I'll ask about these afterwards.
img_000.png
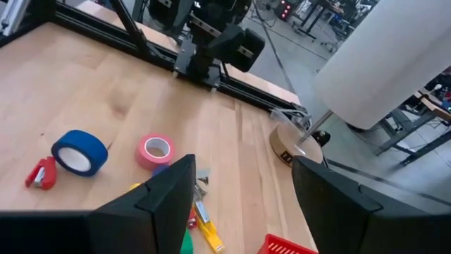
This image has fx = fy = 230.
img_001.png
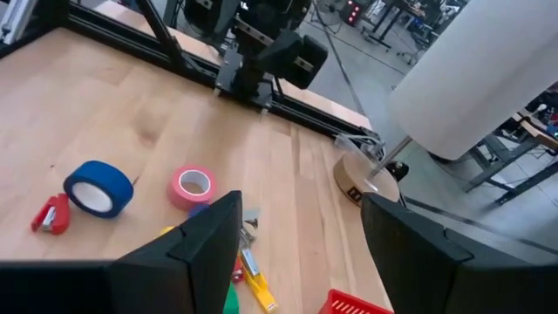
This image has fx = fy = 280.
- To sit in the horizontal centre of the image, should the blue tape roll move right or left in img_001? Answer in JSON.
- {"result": "right"}
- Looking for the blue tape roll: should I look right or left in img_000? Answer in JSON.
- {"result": "left"}
